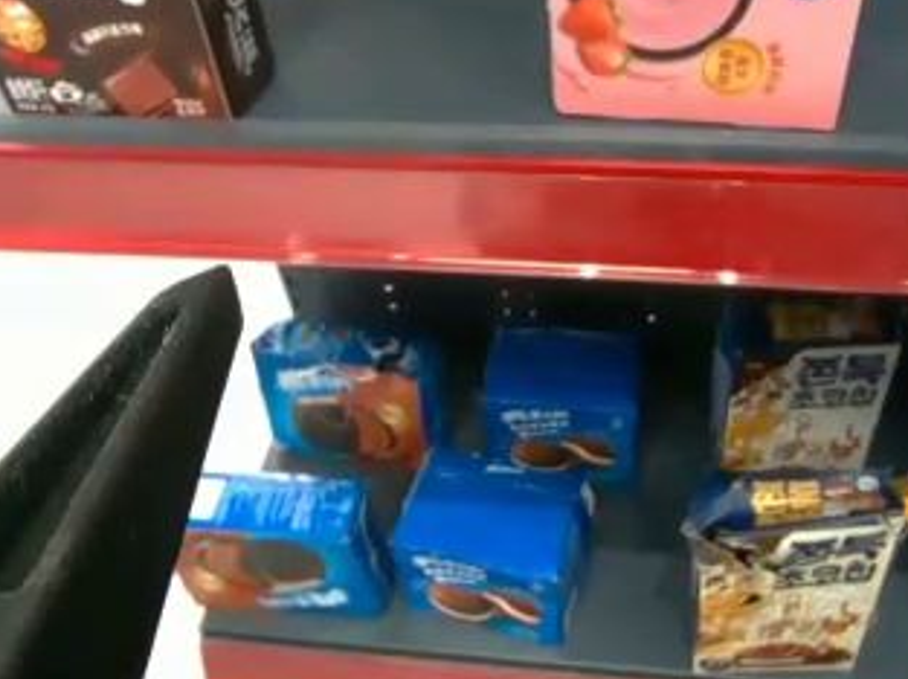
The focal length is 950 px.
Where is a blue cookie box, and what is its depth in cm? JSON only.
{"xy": [491, 532], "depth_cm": 57.2}
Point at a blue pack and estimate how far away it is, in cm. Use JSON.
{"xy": [285, 555], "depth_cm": 58.7}
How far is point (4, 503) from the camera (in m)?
0.09
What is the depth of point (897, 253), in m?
0.30
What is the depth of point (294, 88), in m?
0.34
